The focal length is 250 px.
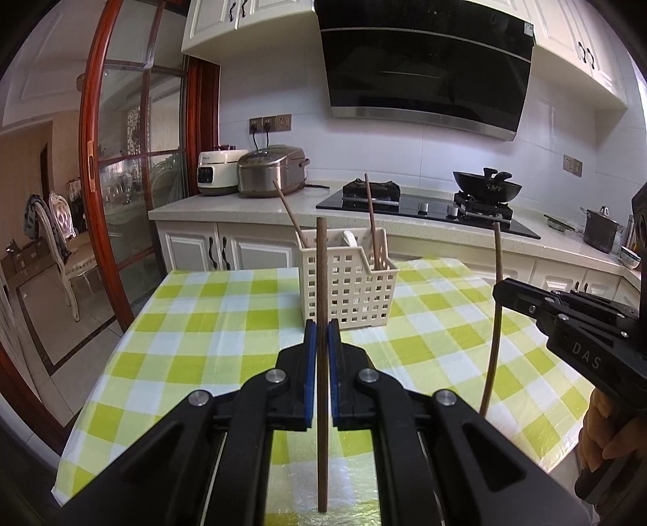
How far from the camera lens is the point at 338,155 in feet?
3.87

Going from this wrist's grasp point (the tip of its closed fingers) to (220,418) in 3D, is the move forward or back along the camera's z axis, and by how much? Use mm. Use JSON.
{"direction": "back", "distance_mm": 72}

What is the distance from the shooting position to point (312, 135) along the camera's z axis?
1165mm

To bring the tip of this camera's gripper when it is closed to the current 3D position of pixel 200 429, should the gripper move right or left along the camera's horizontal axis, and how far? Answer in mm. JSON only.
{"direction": "left", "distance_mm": 31}

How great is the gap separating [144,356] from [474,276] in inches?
29.34

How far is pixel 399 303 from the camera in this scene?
0.47m

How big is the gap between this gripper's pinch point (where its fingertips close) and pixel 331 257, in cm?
20.7

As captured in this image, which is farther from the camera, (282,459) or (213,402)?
(282,459)

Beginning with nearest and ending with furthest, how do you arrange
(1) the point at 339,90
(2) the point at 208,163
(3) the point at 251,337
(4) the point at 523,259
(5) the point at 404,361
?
(5) the point at 404,361, (3) the point at 251,337, (4) the point at 523,259, (1) the point at 339,90, (2) the point at 208,163

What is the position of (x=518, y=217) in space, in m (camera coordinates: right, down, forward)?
(0.925, -0.233, 0.894)

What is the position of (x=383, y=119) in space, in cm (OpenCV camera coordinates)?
(30.0, -71.8, 104.2)

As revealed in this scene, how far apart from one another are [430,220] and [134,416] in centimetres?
81.0

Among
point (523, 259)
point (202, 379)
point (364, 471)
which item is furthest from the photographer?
point (523, 259)

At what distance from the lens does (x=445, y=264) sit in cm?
63.8

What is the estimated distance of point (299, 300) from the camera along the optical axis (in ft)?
1.56

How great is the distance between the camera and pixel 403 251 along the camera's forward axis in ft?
2.32

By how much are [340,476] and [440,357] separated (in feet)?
0.76

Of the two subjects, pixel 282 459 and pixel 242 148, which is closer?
pixel 282 459

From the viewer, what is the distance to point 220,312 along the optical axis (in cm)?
43.2

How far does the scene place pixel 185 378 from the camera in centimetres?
28.4

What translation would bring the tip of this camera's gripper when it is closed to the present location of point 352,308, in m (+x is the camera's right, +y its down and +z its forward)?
(0.046, 0.030, 0.247)

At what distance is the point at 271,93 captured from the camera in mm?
1107

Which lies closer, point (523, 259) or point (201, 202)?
point (523, 259)

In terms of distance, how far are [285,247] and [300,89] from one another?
35.31 inches

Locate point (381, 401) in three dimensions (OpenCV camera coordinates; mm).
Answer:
(17, 39, 63)

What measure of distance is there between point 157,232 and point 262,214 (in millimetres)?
825

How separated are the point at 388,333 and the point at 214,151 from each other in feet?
3.57
